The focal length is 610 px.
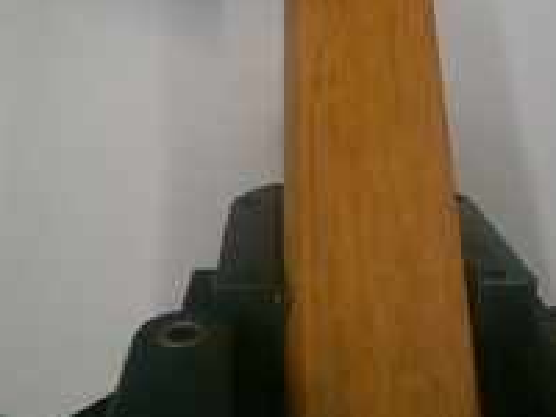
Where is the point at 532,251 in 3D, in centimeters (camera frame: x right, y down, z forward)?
(8.2, 1.4, 19.3)

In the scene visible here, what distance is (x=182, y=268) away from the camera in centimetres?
20.6

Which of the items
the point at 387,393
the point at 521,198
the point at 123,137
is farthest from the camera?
the point at 123,137

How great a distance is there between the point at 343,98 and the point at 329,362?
0.125 feet

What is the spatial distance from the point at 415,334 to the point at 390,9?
2.01 inches

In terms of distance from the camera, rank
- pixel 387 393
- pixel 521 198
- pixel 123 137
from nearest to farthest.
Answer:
pixel 387 393, pixel 521 198, pixel 123 137

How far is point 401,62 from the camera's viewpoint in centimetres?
9.1

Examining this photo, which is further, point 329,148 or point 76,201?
point 76,201

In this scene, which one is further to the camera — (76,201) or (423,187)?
(76,201)

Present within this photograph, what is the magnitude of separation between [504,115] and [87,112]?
15.1 centimetres

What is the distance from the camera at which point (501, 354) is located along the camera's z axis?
3.18 inches

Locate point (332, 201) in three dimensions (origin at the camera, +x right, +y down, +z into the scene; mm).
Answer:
(8, -1, 83)

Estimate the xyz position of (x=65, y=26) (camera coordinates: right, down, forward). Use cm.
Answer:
(-8.4, -7.2, 23.8)

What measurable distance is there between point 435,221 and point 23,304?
0.170 meters

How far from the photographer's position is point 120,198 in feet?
0.708

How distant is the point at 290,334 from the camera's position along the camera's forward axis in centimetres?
8.1

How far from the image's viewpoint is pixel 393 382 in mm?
74

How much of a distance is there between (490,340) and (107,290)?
153 mm

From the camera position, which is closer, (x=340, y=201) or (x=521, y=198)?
(x=340, y=201)

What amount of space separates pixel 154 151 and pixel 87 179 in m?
0.026

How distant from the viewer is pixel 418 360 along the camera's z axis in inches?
2.94

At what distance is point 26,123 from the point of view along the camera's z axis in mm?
228

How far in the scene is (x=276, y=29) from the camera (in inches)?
8.93
